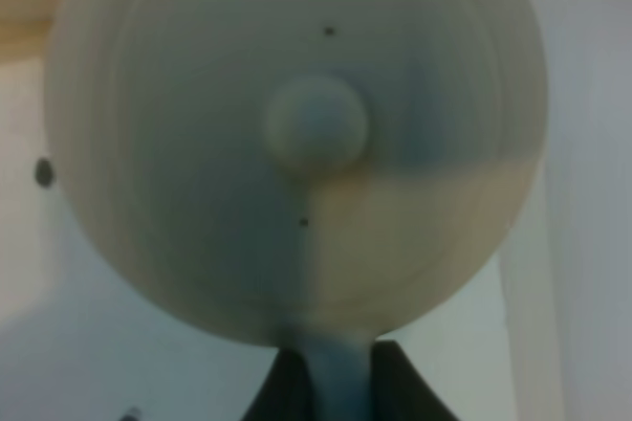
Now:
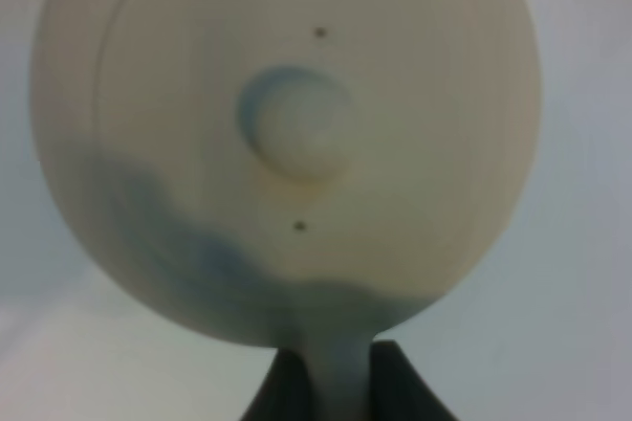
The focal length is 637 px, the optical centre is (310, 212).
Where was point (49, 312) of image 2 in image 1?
hidden
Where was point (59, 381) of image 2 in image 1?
out of view
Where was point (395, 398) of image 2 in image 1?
on the gripper
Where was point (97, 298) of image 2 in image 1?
hidden
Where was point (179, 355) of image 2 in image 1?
out of view
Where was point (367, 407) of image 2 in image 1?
on the gripper
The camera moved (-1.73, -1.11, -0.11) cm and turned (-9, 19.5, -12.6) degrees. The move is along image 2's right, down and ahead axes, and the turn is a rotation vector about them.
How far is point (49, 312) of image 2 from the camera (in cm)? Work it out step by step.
In image 1: hidden, so can't triangulate
Depth ≈ 22.2 cm
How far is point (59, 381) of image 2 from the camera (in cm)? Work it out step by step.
In image 1: out of view, so can't triangulate
Depth ≈ 23.8 cm
